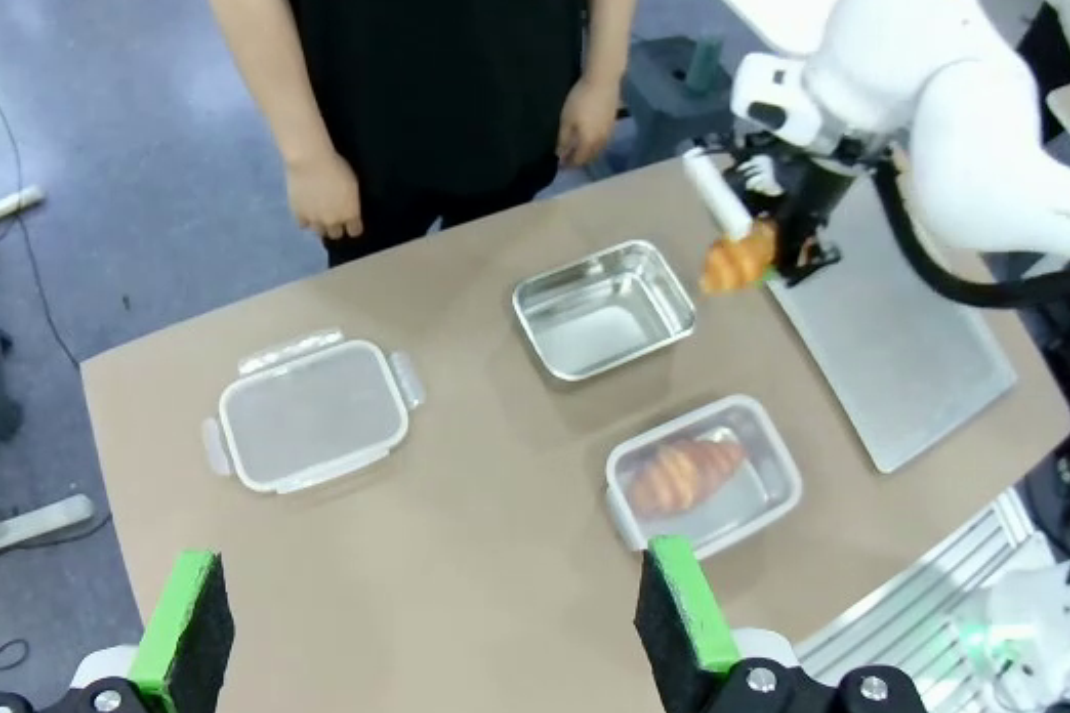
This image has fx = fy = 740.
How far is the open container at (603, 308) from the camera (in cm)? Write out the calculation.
Real size ≈ 18.6 cm
Edge pixels: (527, 341), (679, 279)
Apparent size = √((679 − 527)² + (341 − 279)²) = 164 px
Distance = focal length × real size / apparent size = 740 × 18.6 / 164 = 83.9 cm
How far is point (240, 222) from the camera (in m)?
1.95
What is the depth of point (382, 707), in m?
0.65
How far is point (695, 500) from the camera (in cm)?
72.1
